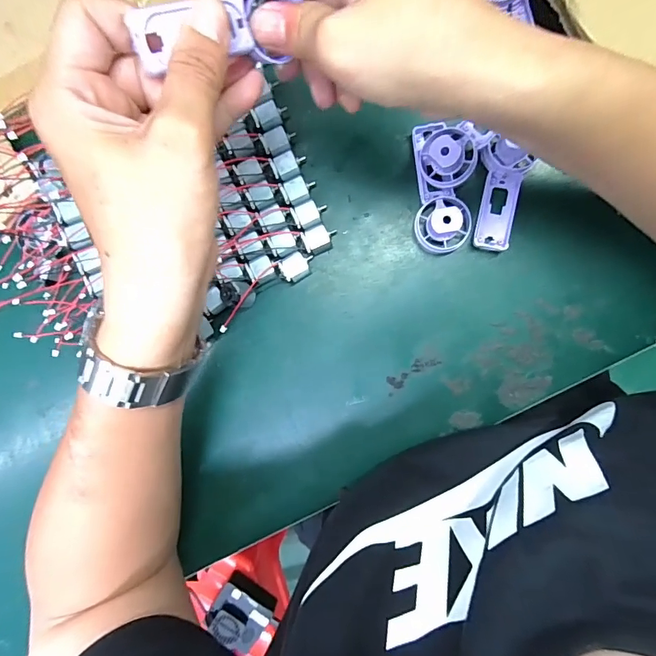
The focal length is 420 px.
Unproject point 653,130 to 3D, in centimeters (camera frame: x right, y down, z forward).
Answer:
(15.0, -9.1, 19.5)

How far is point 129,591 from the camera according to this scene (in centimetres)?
26.7

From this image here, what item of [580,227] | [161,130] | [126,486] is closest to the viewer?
[161,130]

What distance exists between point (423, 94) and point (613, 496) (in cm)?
20.3

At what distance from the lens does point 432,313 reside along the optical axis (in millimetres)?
328

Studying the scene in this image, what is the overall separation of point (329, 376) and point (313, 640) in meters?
0.177

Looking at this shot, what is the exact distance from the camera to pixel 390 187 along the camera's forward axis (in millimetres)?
324

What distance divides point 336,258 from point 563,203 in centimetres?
17.1

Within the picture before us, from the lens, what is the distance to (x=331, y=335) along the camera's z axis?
1.110ft

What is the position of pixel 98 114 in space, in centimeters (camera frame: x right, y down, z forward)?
(-9.3, -8.7, 17.1)

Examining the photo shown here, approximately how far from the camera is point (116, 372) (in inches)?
7.66

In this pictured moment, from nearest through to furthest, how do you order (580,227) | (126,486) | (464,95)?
1. (464,95)
2. (126,486)
3. (580,227)

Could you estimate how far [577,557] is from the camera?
0.580 ft

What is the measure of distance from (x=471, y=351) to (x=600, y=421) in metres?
0.096

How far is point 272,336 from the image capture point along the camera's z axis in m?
0.340

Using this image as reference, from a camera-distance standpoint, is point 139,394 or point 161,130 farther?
point 139,394

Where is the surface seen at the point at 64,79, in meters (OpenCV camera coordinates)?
(-0.105, -0.099, 0.168)

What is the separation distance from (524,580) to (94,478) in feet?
0.714

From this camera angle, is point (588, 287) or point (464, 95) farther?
point (588, 287)

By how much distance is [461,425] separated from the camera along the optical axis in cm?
32.8

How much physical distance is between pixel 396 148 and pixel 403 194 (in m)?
0.035

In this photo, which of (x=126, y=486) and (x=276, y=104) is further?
(x=276, y=104)

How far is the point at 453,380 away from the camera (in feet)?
1.070
